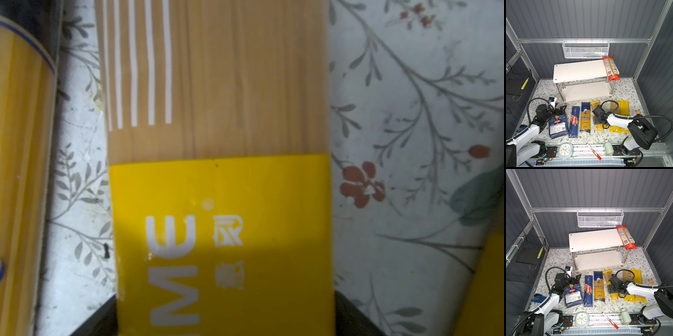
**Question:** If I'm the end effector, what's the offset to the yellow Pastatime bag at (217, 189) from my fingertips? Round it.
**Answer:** left: 0 cm; up: 5 cm; back: 0 cm

